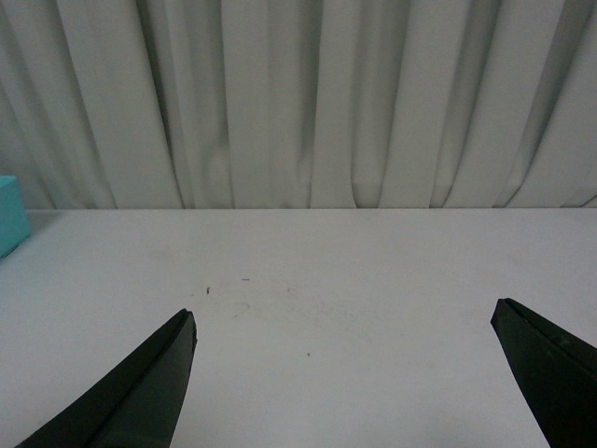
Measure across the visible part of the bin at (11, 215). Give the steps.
True span ≈ 11.1 cm
Edge pixels: (15, 177), (15, 247)
Apparent span = 247 - 177 = 70 px
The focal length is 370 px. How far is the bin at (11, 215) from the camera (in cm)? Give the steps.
Distance = focal length × true span / apparent span = 370 × 11.1 / 70 = 58.7 cm
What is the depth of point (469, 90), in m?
0.56
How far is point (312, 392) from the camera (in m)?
0.37
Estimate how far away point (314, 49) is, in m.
0.53
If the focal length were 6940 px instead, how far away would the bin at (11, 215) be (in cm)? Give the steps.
Distance = focal length × true span / apparent span = 6940 × 11.1 / 70 = 1100.5 cm
